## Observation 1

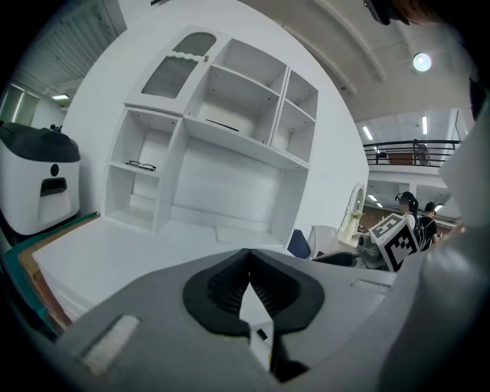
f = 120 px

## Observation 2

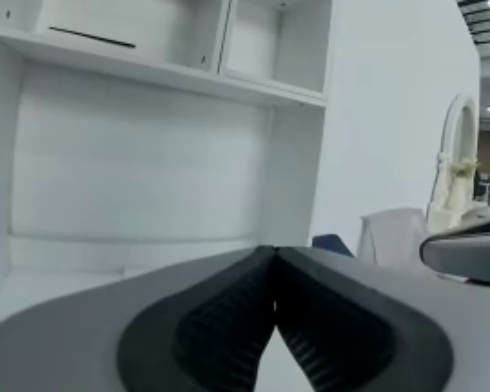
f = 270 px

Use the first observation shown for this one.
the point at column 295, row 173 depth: 72.6 cm.
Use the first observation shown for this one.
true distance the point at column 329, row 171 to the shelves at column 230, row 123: 108.1 cm.
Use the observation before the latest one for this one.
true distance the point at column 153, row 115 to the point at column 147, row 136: 27.2 cm.
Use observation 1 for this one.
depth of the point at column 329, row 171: 106.6 cm.
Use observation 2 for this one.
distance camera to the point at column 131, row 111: 65.7 cm.
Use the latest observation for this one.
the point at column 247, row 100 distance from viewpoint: 71.7 cm.
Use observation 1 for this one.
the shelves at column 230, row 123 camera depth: 67.6 cm.
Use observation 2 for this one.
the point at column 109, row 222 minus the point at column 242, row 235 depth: -19.2 cm.
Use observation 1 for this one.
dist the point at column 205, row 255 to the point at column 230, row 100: 89.0 cm.
